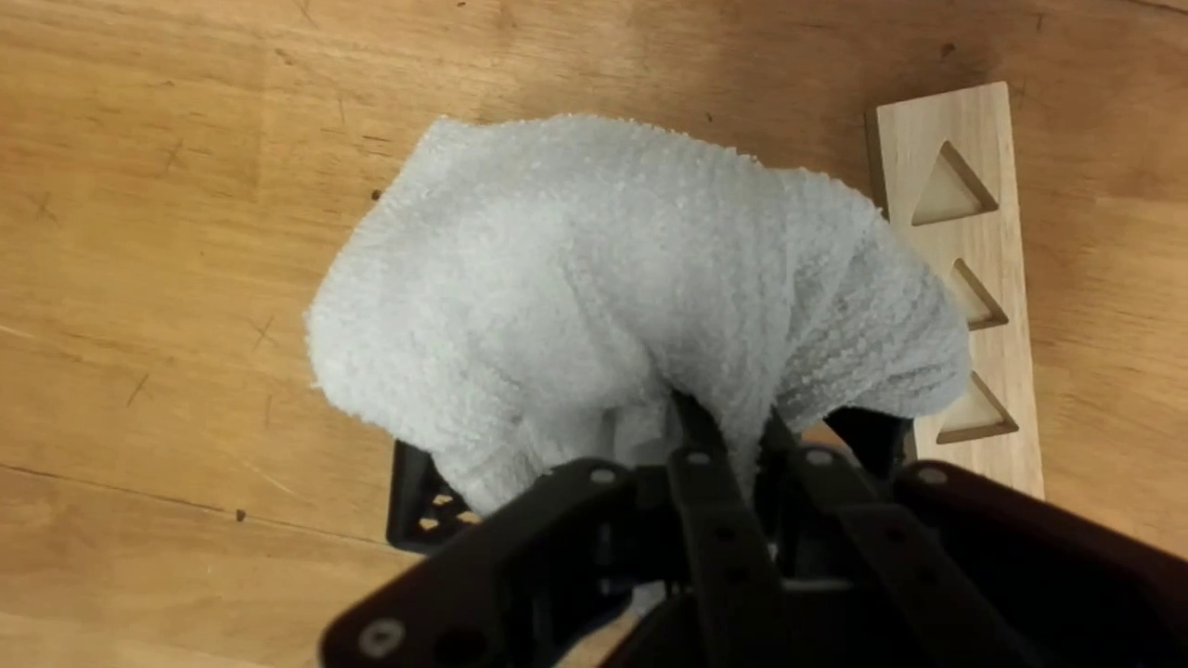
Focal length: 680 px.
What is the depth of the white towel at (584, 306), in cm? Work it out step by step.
Real size: about 15.3 cm
Opposite edges: (308, 329), (937, 278)
Size in the image = sqrt((937 - 308)^2 + (329 - 278)^2) = 631 px
Distance = focal length * real size / size in the image = 680 * 15.3 / 631 = 16.5 cm
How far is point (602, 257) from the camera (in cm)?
15.2
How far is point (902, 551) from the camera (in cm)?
9.4
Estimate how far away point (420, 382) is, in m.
0.166
